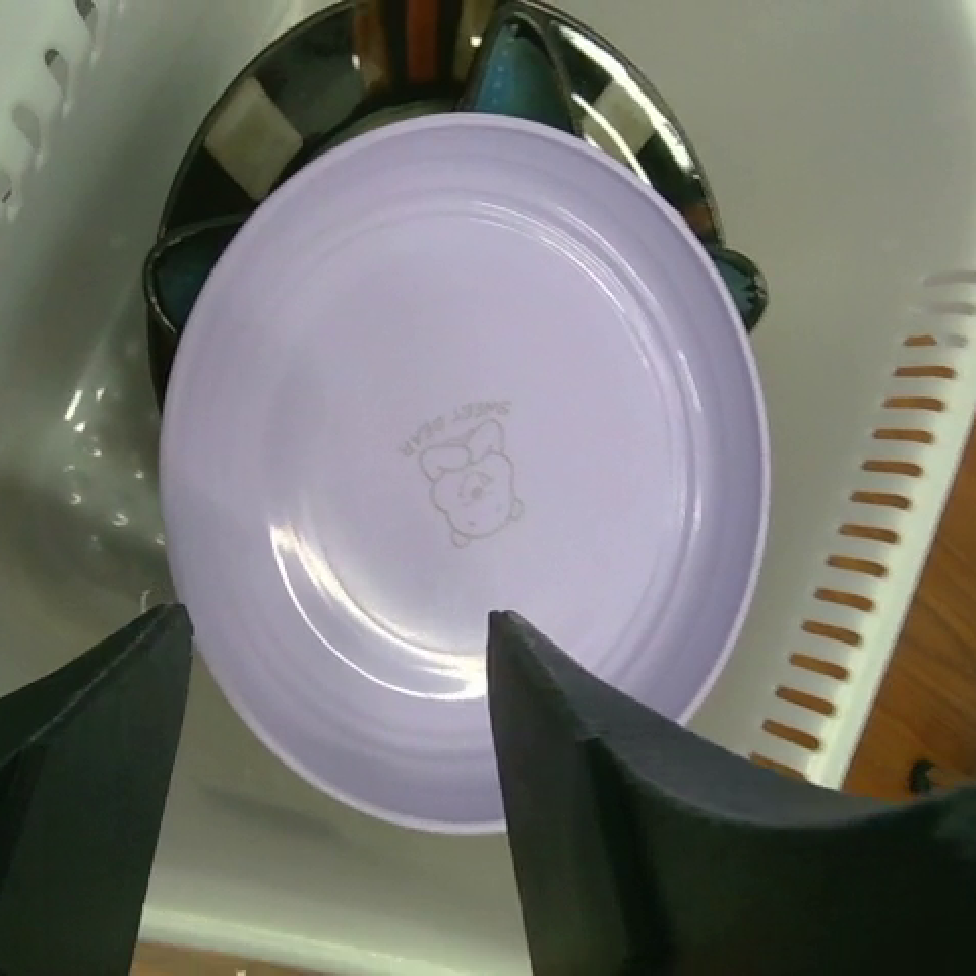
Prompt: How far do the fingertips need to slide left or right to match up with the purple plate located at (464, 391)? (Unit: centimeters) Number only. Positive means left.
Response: -3.4

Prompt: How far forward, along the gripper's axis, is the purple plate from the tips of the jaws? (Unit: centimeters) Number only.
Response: 9.9

